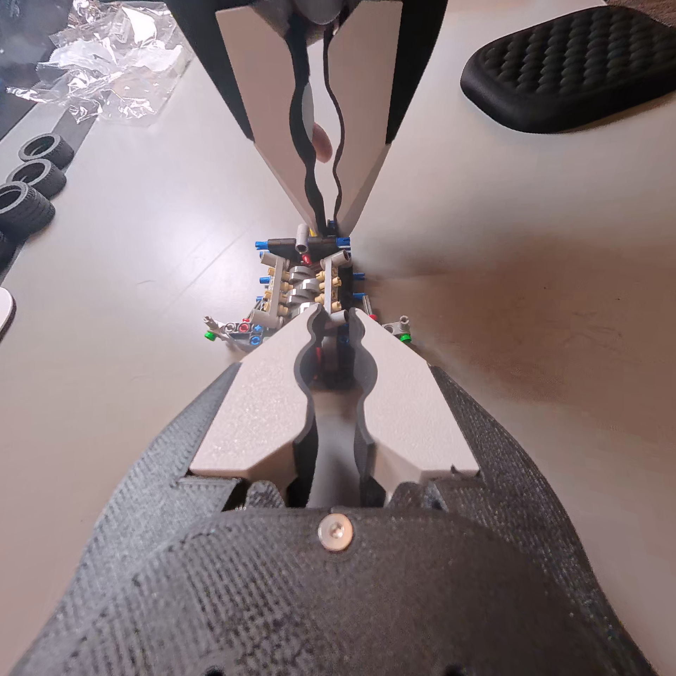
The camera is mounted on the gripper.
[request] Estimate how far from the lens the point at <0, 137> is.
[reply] 32.0 centimetres
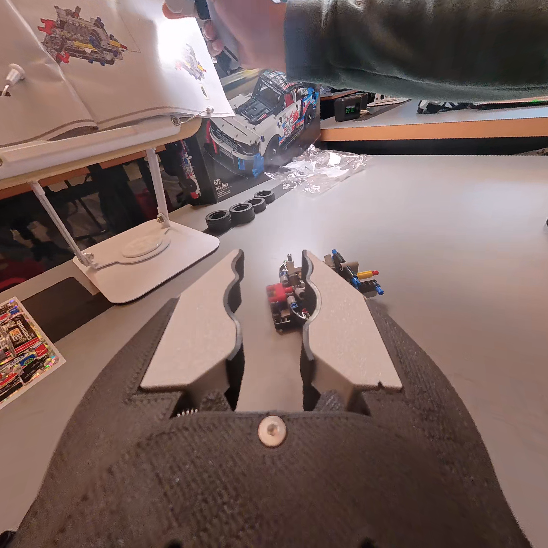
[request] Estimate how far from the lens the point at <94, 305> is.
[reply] 28.5 centimetres
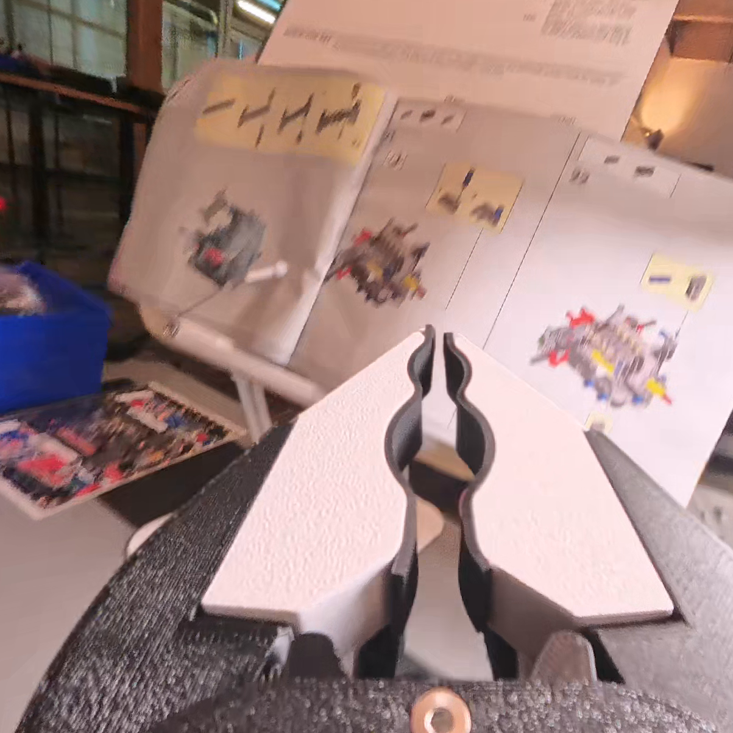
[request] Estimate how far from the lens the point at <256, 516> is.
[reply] 7.9 centimetres
